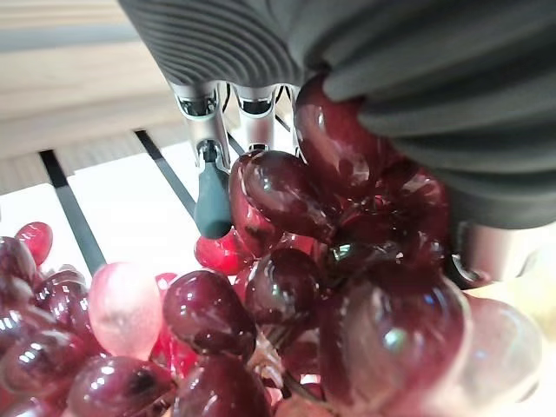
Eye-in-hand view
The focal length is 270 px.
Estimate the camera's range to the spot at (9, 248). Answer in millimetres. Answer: 119
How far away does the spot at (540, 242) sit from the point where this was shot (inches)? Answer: 2.6
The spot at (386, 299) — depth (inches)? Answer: 2.7
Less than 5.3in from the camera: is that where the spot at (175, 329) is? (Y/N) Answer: Y
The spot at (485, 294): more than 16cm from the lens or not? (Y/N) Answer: N
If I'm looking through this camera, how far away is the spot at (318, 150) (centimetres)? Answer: 7.7
